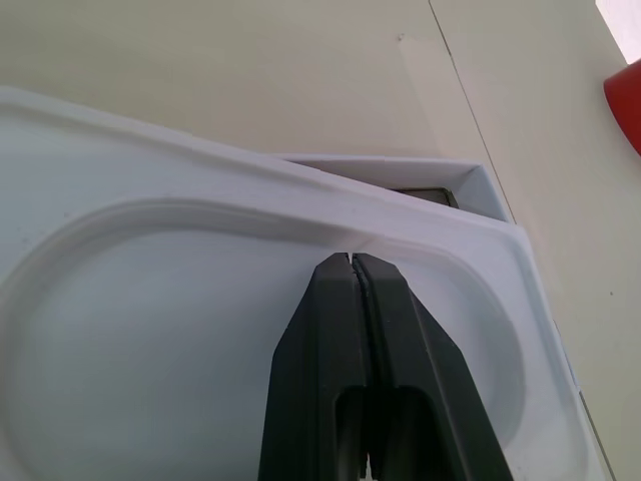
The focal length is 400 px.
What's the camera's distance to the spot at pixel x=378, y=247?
roughly 10.9 cm
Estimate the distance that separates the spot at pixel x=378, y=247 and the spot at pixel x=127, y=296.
roughly 6.3 cm
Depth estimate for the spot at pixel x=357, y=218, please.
roughly 10.4 cm
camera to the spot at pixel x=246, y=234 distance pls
roughly 9.5 cm
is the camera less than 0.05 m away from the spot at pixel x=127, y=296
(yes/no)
no
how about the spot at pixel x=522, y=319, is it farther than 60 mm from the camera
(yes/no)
yes
